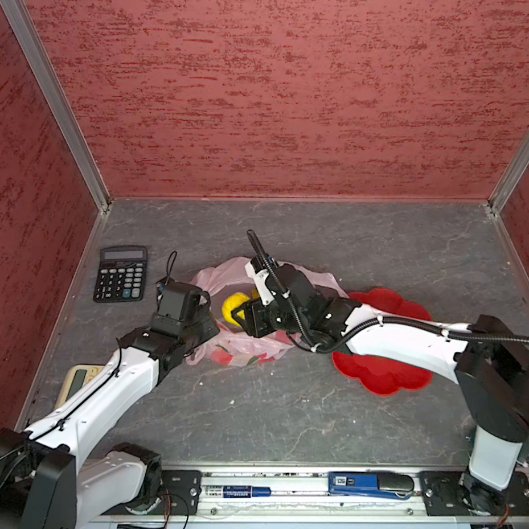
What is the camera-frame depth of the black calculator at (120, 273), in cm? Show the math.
Edges: (95, 273), (146, 273)
Actual size: about 12.9 cm
Apparent size = 146 - 95 = 51 px
Focal length: about 410 px
Depth = focal length * actual size / apparent size = 410 * 12.9 / 51 = 103.7 cm
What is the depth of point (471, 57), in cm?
93.1
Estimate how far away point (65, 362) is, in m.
0.916
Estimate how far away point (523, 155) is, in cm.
112.0
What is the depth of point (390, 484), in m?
0.719
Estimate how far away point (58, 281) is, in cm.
104.3
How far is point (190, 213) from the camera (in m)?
1.214
